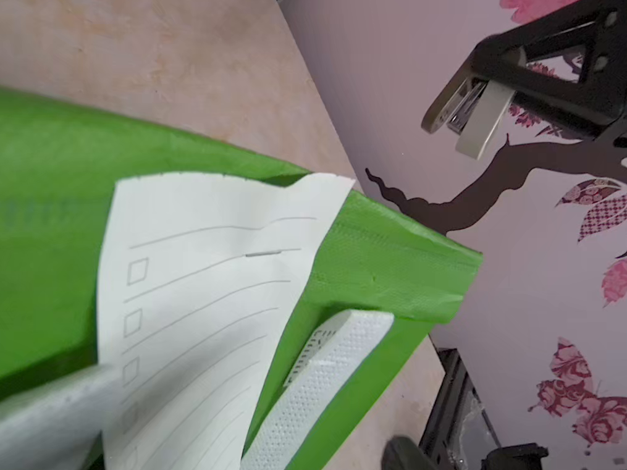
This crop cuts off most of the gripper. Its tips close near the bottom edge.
the thin metal staple near (263,254) up/down from approach axis (gripper frame): up by 3 cm
axial distance tip to the white handles near (311,381): 6 cm
end effector lateral offset to the white handles near (311,381): right by 2 cm
